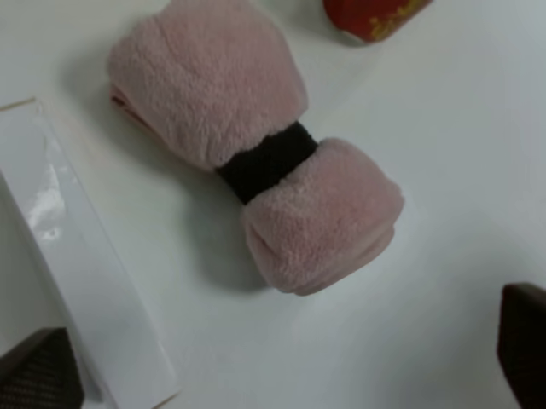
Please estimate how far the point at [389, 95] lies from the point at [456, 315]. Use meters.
0.155 meters or so.
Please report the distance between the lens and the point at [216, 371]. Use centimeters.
It's 29.6 centimeters away.
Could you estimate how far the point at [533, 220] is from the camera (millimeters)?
379 millimeters.
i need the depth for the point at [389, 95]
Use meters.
That's 0.351 meters.
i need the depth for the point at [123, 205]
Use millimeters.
About 289 millimeters from the camera.
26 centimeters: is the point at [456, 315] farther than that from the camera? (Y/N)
Y
